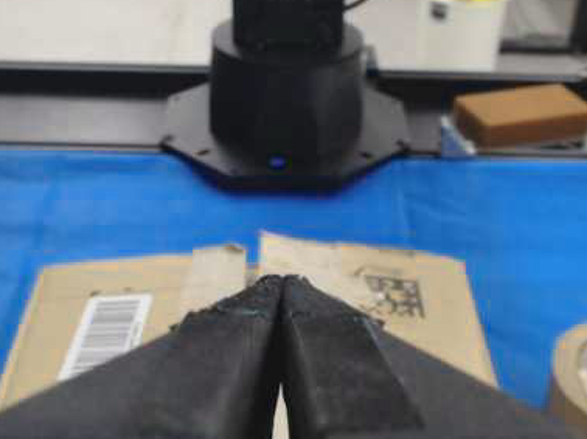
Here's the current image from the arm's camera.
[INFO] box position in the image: <159, 309>
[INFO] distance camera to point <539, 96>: 88.3 centimeters.
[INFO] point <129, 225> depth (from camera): 73.6 centimeters.
